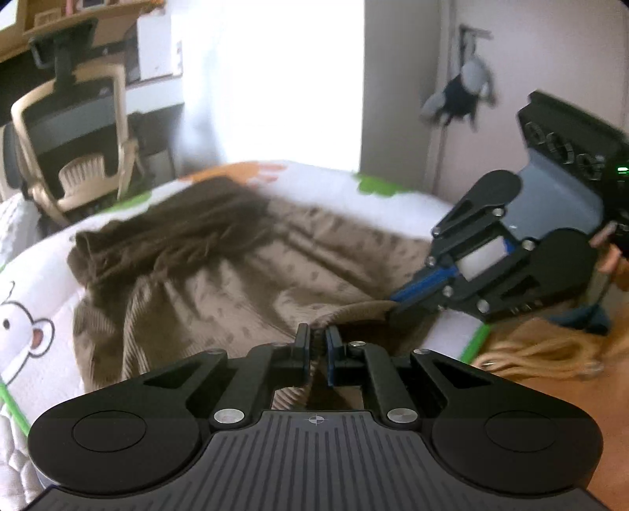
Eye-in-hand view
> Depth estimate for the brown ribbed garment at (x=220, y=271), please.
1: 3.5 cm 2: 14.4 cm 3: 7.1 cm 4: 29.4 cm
4
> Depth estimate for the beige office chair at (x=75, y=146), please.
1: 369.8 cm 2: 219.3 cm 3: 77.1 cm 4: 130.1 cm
3
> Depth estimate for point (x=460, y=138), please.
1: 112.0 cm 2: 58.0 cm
1
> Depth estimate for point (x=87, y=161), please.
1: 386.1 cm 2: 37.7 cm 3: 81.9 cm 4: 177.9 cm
3
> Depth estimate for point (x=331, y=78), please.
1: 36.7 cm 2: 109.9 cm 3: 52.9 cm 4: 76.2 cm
4
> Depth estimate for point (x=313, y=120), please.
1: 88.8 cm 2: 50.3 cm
1
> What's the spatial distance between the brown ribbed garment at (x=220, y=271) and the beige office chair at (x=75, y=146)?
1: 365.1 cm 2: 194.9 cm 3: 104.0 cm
3
